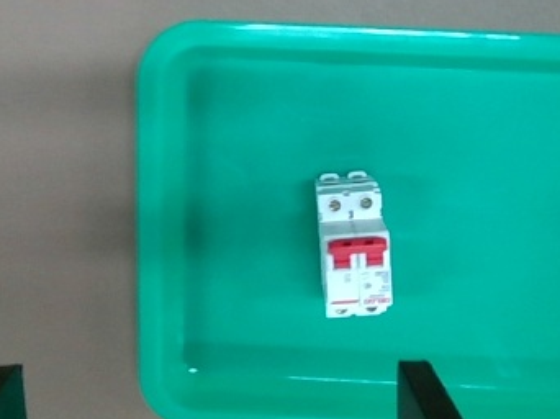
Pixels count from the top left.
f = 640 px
Q1. Along its longest axis, how long is the breaker at (352, 269)?
A1. 3 inches.

Q2. Could you tell me whether the breaker at (352, 269) would fit into a gap 2 inches wide? True or false?
A2. True.

